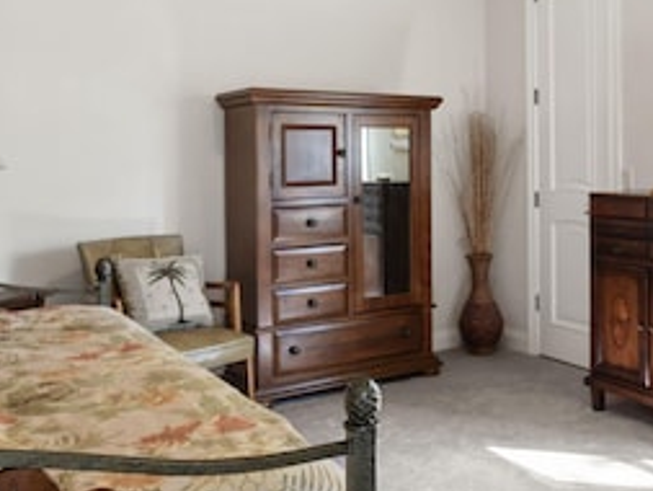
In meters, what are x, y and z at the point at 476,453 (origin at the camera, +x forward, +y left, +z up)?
(3.31, -0.63, -0.84)

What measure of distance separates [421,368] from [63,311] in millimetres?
2099

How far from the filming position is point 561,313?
4575 millimetres

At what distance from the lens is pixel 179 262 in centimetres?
394

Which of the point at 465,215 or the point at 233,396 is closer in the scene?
the point at 233,396

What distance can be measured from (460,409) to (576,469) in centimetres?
89

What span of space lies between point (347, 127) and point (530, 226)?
1.36m

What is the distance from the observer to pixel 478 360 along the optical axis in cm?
478

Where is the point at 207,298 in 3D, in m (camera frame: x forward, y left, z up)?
(4.09, 0.53, -0.23)

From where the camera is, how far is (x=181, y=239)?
432 cm

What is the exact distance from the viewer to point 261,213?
4053mm

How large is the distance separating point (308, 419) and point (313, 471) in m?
2.58

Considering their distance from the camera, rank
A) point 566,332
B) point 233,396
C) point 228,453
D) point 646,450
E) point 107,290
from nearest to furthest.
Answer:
point 228,453, point 233,396, point 646,450, point 107,290, point 566,332

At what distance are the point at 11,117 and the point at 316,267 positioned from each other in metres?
1.59

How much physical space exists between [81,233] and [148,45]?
100 cm

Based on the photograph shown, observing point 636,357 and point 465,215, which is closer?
point 636,357

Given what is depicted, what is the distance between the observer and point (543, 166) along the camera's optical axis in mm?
4600

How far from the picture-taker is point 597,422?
3550 mm

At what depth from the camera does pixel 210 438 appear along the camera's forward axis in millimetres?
1588

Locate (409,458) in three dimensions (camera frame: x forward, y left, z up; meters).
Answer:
(3.31, -0.36, -0.84)

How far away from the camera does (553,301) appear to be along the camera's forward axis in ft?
15.2

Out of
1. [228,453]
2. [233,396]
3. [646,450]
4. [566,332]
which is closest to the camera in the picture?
[228,453]

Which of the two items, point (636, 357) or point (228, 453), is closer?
point (228, 453)
